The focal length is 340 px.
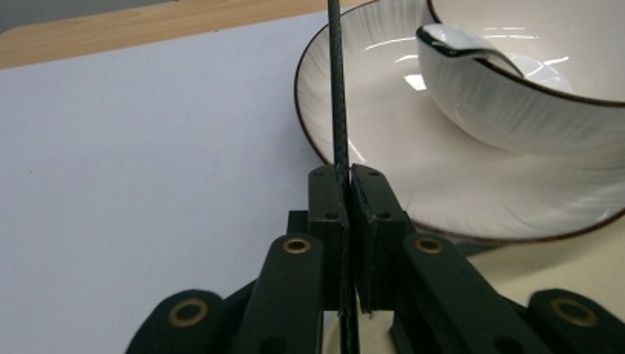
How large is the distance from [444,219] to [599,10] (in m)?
0.134

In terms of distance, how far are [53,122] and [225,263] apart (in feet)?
0.518

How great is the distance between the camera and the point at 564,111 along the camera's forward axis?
120mm

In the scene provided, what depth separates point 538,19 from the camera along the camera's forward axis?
180 millimetres

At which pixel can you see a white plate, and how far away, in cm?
(368, 136), 19.0 cm

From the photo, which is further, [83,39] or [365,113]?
[83,39]

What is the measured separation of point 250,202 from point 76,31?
26.4cm

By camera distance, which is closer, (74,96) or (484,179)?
(484,179)

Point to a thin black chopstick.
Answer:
(334, 74)

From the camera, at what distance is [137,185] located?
0.185m

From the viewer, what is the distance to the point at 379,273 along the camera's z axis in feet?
0.252

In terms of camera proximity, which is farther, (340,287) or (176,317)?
(340,287)

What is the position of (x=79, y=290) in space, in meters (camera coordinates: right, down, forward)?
(-0.109, 0.053, 0.154)

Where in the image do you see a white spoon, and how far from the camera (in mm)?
(462, 46), 104 mm

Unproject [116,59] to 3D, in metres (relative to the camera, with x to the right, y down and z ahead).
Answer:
(-0.147, -0.088, 0.246)

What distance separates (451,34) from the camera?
0.107m

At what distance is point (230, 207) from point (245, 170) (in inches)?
0.95

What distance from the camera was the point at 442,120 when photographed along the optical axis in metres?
0.195

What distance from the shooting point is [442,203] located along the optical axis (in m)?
0.162

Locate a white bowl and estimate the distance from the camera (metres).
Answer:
(539, 105), 0.121 metres

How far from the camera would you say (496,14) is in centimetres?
17.9
